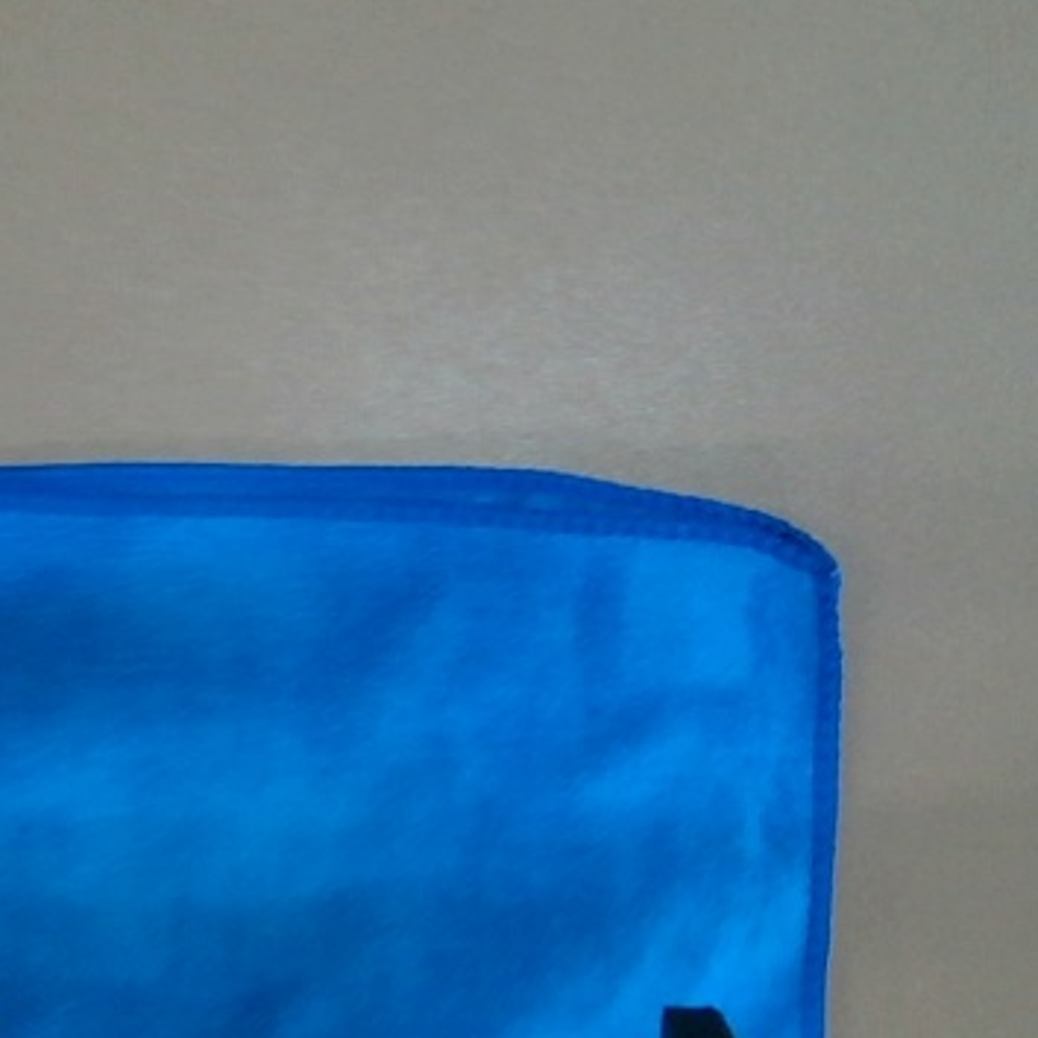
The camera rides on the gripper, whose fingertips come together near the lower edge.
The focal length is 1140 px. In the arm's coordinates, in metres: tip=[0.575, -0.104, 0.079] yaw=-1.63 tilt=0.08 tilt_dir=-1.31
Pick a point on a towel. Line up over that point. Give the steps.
Towel: pixel (321, 807)
Going straight down, the gripper lands at: (322, 874)
Gap right in the picture ≈ -0.001 m
Gap up in the picture ≈ 0.014 m
Picture right, in the arm's axes = (cos(yaw), sin(yaw)) = (cos(-1.63), sin(-1.63)) = (-0.059, -0.998)
Picture up, in the arm's axes = (-sin(yaw), cos(yaw)) = (0.998, -0.059)
Move = gap right × picture right + gap up × picture up = -0.001 × (-0.059, -0.998) + 0.014 × (0.998, -0.059) = (0.014, 0.000) m
Goal = tip + move = (0.575, -0.104) + (0.014, 0.000) = (0.589, -0.104) m
Distance to move = √(0.014² + 0.000²) = 0.014 m
Lined up already (within 0.02 m)? 0.014 < 0.02, so yes
